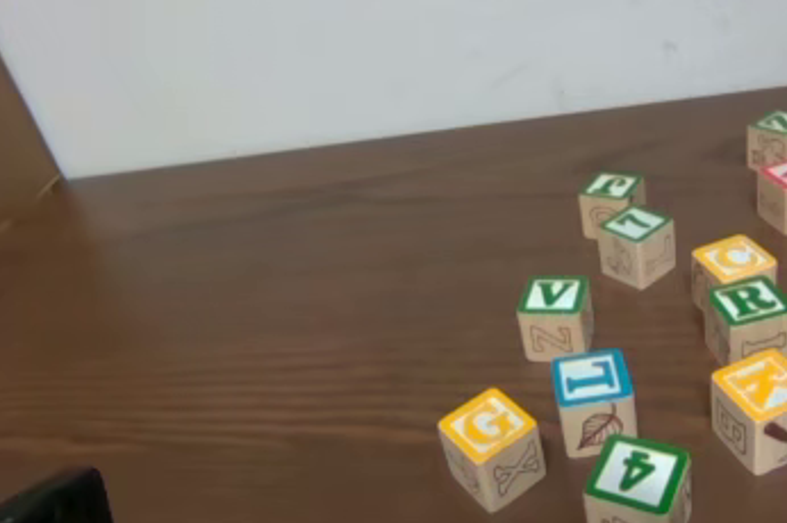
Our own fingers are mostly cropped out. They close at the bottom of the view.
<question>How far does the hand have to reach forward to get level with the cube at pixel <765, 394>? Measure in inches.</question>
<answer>roughly 6.1 in</answer>
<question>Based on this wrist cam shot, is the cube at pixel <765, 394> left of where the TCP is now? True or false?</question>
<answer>false</answer>
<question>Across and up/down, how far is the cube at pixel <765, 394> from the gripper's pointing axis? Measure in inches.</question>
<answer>right by 4.5 in and down by 3.9 in</answer>
